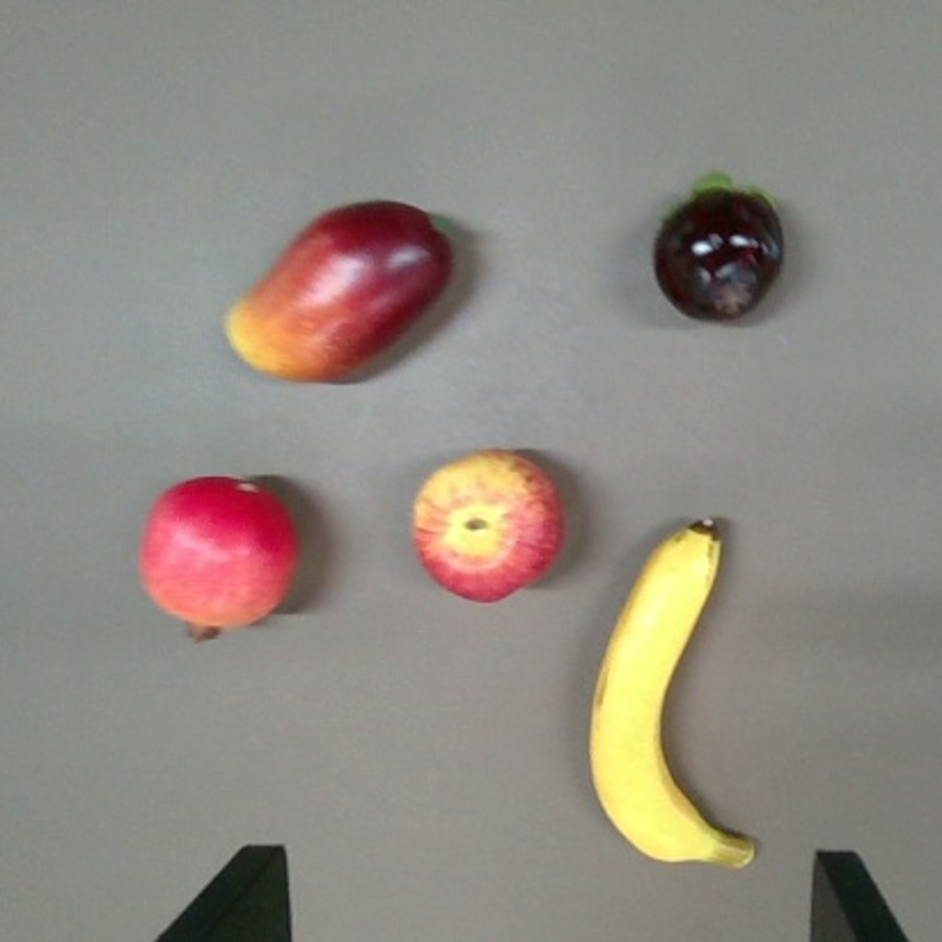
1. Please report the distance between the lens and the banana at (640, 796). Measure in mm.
465 millimeters
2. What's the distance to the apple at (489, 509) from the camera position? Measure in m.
0.420 meters
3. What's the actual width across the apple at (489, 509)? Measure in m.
0.073 meters
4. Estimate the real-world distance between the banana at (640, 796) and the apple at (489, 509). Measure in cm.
17.1 centimeters
